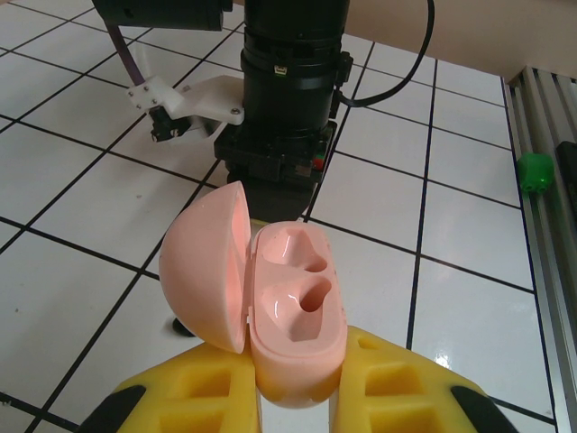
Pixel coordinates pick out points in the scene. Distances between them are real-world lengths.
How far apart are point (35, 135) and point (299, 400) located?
1.236 feet

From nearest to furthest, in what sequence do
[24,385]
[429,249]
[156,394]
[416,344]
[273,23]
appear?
[156,394], [273,23], [24,385], [416,344], [429,249]

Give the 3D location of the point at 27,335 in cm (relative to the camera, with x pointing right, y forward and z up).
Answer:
(-16.5, 22.4, -7.4)

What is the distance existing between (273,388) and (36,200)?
0.994 feet

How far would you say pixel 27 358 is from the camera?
21.6cm

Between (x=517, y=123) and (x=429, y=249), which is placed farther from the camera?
(x=517, y=123)

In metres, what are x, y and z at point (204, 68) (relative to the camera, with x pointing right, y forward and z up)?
(-0.105, 0.450, 0.190)

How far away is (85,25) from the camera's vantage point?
1.579ft

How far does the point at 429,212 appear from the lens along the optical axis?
337 millimetres

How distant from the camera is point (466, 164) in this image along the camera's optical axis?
1.282 ft

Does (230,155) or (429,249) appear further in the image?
(429,249)

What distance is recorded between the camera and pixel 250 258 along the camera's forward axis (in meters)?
0.09

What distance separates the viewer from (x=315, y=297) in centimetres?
8.5

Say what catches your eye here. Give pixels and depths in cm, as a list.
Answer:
- domed lid (208, 265): 6.5 cm
- charging case (297, 326): 7.9 cm

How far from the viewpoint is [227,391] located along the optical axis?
0.07 meters

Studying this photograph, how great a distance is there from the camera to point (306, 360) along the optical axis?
67mm

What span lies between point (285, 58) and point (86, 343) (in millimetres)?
212

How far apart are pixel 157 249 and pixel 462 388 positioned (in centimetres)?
25.1
